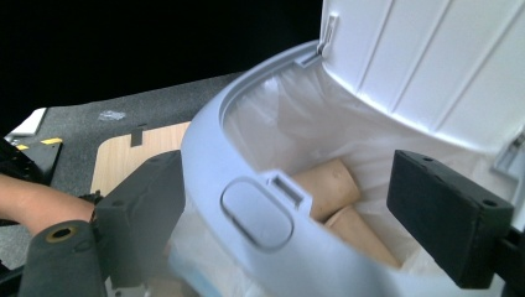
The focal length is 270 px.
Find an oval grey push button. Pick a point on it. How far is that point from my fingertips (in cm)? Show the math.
Where the fingertips would meet: at (283, 163), depth ≈ 11.2 cm
Oval grey push button: at (263, 222), depth ≈ 12.8 cm
Ahead = object depth − fingertip depth = 12.8 − 11.2 = 1.6 cm
Right of the fingertips ≈ -0.8 cm
Down from the fingertips ≈ 2.9 cm
Distance = √(ahead² + right² + down²) = √(1.6² + (-0.8)² + 2.9²) = 3.4 cm
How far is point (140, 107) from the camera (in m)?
1.603
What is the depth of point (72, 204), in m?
0.303
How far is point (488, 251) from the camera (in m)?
0.060
